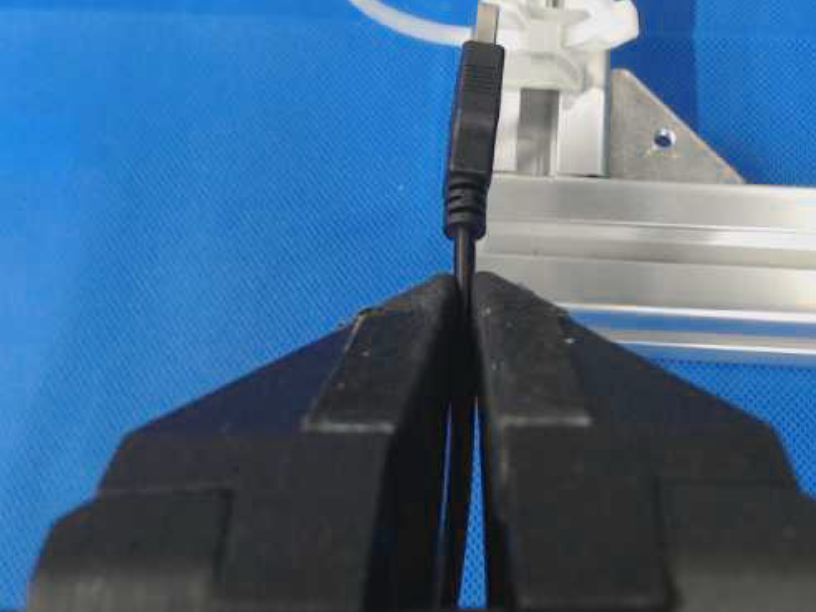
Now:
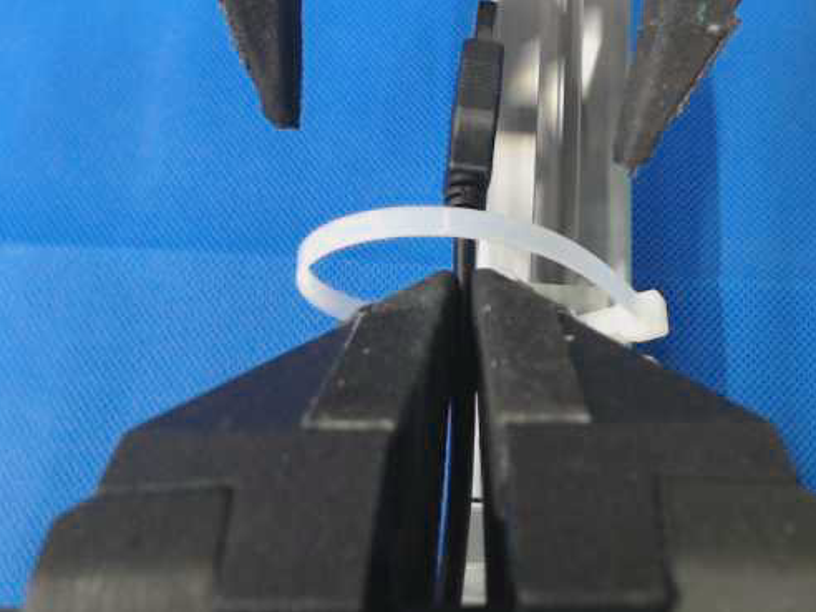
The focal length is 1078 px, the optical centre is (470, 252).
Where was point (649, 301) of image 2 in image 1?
[624, 10]
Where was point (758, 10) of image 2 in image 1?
out of view
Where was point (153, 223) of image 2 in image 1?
out of view
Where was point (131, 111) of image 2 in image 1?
out of view
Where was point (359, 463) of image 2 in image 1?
on the gripper
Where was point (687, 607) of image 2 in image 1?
on the gripper
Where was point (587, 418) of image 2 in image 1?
on the gripper
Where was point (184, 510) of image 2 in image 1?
on the gripper
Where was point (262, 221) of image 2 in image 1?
out of view
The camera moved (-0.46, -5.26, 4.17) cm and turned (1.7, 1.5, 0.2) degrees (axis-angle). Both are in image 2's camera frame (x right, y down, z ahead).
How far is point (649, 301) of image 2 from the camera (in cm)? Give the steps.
In image 1: (624, 10)
Lens distortion: small
Corrected for the turn = (624, 10) rotated by (-1.7, -1.5, -0.2) degrees = (594, 44)
Parallax in y = 44 - 301 = -257 px
Pixels from centre = 44 - 252 = -208 px
Depth = (focal length * move down - pixels from centre * move ahead) / parallax = (1078 * (-5.26) - (-208) * 4.17) / (-257) = (-5670.28 - (-867.36)) / (-257) = -4802.92 / (-257) = 18.7 cm
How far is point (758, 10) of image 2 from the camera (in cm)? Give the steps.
In image 1: out of view, so can't triangulate
Depth ≈ 26.1 cm
